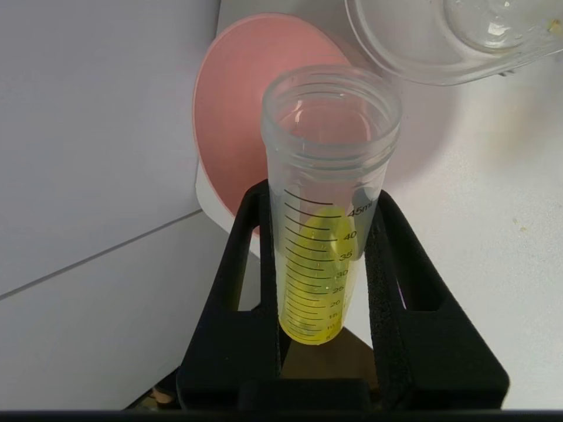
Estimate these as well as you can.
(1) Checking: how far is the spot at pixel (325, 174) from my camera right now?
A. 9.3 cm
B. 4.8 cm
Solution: A.
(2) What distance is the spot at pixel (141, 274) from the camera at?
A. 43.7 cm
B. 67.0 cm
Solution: A.
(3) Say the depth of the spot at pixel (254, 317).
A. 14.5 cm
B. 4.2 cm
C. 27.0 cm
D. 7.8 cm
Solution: D.
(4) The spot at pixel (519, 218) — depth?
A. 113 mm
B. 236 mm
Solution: B.
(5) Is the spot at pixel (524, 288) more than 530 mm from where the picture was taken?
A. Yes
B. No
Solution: B.
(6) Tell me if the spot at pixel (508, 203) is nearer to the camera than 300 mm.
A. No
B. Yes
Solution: B.
